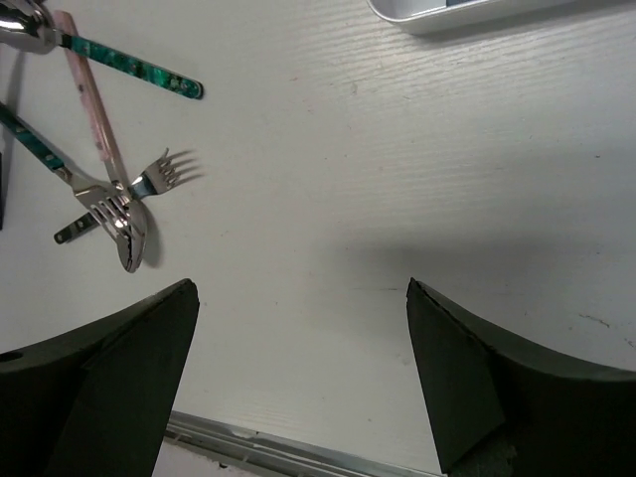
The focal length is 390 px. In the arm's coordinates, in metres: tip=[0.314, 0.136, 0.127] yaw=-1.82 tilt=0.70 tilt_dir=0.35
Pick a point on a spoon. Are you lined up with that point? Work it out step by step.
Spoon: at (27, 27)
Where the gripper would land, going straight down: (386, 218)
Offset right in the picture ≈ -0.292 m
Offset up in the picture ≈ 0.127 m
Picture right, in the arm's axes = (cos(yaw), sin(yaw)) = (cos(-1.82), sin(-1.82)) = (-0.247, -0.969)
Picture up, in the arm's axes = (-sin(yaw), cos(yaw)) = (0.969, -0.247)
Move = offset right * picture right + offset up * picture up = -0.292 * (-0.247, -0.969) + 0.127 * (0.969, -0.247) = (0.195, 0.252) m
Target = tip + move = (0.314, 0.136) + (0.195, 0.252) = (0.509, 0.388) m
Distance to move = sqrt(0.195^2 + 0.252^2) = 0.319 m
Lined up (within 0.02 m)? 0.319 >= 0.02, so no
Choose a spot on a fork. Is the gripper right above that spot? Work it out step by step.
Fork: at (160, 178)
Where the gripper would land, going straight down: (386, 218)
Offset right in the picture ≈ -0.187 m
Offset up in the picture ≈ 0.013 m
Picture right, in the arm's axes = (cos(yaw), sin(yaw)) = (cos(-1.82), sin(-1.82)) = (-0.247, -0.969)
Picture up, in the arm's axes = (-sin(yaw), cos(yaw)) = (0.969, -0.247)
Move = offset right * picture right + offset up * picture up = -0.187 * (-0.247, -0.969) + 0.013 * (0.969, -0.247) = (0.059, 0.178) m
Target = tip + move = (0.314, 0.136) + (0.059, 0.178) = (0.373, 0.314) m
Distance to move = sqrt(0.059^2 + 0.178^2) = 0.188 m
Lined up (within 0.02 m)? 0.188 >= 0.02, so no
